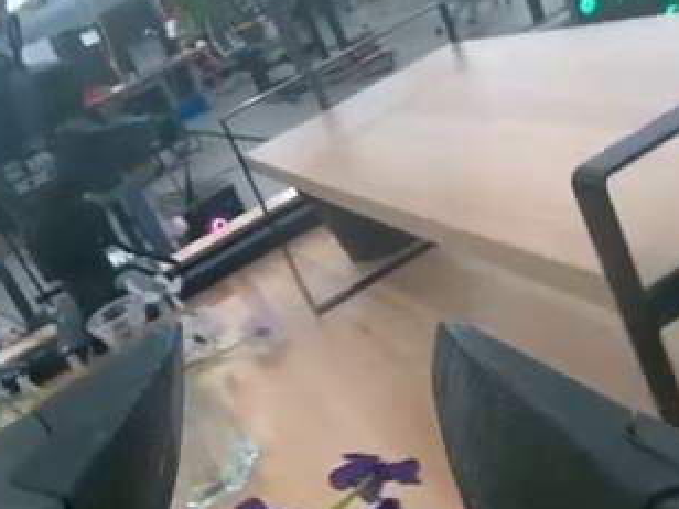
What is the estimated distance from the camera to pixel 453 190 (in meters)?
0.296

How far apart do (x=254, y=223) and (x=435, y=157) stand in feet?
1.726

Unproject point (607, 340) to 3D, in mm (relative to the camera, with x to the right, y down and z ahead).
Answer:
(148, 48, 418)

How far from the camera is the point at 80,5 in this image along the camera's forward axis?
3.453 metres

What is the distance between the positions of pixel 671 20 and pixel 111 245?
0.541m

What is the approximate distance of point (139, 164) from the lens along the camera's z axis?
1.842 feet

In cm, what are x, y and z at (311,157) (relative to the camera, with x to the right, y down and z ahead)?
(-1.9, -6.2, 44.8)

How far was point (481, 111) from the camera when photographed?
0.379m

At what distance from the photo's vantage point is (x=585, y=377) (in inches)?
15.63

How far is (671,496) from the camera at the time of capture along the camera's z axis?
0.062 m

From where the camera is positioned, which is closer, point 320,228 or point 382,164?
point 382,164

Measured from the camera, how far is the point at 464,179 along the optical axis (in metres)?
0.300

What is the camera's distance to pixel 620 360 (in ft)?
1.309

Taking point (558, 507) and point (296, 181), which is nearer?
point (558, 507)

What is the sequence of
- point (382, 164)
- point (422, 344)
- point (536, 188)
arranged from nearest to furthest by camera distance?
point (536, 188) → point (382, 164) → point (422, 344)

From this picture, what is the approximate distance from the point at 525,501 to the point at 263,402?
439 millimetres

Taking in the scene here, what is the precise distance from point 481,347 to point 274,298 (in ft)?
1.898

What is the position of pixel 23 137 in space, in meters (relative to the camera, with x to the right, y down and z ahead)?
(-0.270, -0.100, 0.571)

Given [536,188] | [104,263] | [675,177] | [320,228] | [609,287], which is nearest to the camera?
[609,287]

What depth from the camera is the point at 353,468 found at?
30.3 cm

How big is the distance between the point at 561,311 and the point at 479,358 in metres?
0.386

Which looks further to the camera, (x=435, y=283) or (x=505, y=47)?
(x=435, y=283)

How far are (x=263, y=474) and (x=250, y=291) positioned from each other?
0.960 ft
